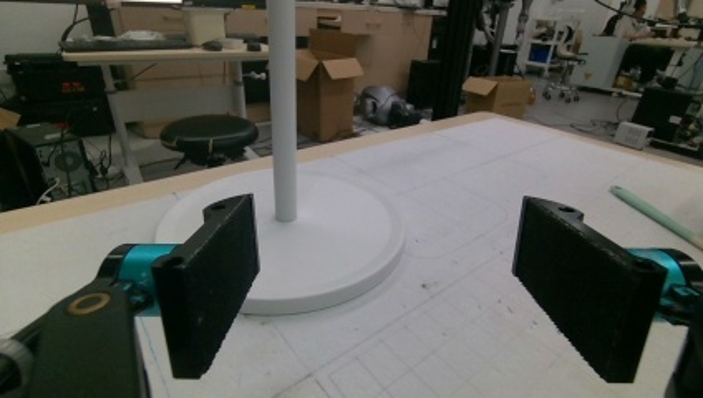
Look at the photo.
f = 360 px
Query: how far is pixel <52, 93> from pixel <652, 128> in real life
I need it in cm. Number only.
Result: 405
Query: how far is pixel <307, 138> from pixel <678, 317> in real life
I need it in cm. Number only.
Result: 249
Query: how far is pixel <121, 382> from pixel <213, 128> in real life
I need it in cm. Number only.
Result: 126
